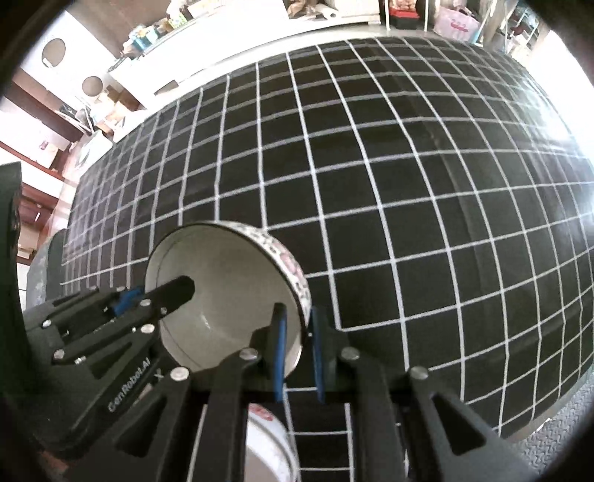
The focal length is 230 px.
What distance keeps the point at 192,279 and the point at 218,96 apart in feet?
0.971

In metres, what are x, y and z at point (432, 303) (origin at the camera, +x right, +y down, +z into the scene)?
(0.109, 0.043, 0.159)

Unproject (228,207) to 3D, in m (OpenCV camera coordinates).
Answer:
(-0.073, -0.046, 0.223)

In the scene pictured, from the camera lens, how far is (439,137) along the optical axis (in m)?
0.186

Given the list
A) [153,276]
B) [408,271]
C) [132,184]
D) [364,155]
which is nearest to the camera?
[153,276]

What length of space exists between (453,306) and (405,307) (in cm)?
4.4

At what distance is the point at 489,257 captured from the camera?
5.99 inches

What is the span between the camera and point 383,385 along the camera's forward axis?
6.0cm

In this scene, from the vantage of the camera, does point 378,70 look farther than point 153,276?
Yes

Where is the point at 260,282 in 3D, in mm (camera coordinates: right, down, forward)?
(-25, 21, 149)

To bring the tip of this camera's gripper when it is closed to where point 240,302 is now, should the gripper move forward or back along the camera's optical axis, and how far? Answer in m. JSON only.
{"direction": "forward", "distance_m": 0.025}

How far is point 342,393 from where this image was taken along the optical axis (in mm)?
67

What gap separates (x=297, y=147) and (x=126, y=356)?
22.9 centimetres

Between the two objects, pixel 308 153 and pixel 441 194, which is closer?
pixel 441 194

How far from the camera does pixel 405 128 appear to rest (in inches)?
7.73

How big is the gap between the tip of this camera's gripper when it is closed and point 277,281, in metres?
0.027

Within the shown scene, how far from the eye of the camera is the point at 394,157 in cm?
19.3

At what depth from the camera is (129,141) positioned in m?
0.329

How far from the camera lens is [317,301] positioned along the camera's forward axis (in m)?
0.182

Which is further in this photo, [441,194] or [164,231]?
[164,231]

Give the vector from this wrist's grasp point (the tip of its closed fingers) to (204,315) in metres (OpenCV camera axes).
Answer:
(-0.073, 0.012, 0.027)

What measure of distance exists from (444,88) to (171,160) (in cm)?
39.3

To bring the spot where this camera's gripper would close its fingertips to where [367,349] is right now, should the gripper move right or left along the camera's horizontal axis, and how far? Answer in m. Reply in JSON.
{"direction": "right", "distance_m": 0.054}

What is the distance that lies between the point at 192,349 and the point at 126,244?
22.0 centimetres

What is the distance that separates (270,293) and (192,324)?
67 millimetres

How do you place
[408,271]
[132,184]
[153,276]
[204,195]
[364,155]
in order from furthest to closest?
[132,184] > [204,195] > [364,155] > [408,271] > [153,276]

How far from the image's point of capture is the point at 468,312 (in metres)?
0.149
